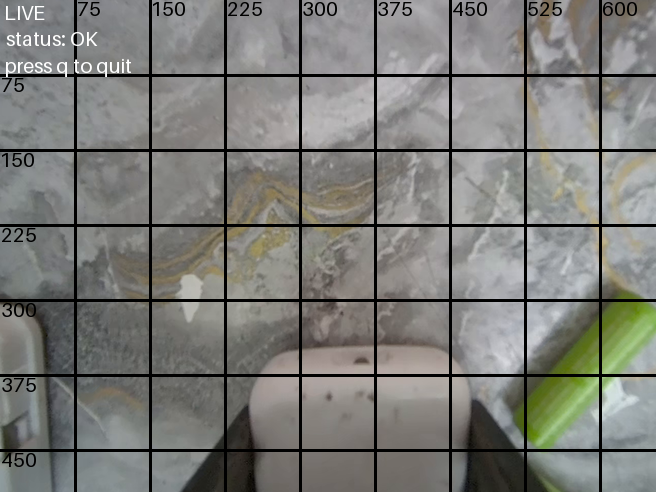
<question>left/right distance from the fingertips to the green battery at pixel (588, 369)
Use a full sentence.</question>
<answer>To line the gripper up with the green battery at pixel (588, 369), it needs to move 2.2 inches right.</answer>
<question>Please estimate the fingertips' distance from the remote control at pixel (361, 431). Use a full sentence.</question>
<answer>The straight-line distance between the gripper tips and the remote control at pixel (361, 431) is 0.7 inches.</answer>
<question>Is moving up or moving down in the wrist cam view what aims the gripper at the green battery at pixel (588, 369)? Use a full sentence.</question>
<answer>To point right at the green battery at pixel (588, 369), the image-frame shift for the gripper is up.</answer>
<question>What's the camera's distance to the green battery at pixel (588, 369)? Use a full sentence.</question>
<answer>The range from the camera to the green battery at pixel (588, 369) is 3.3 inches.</answer>
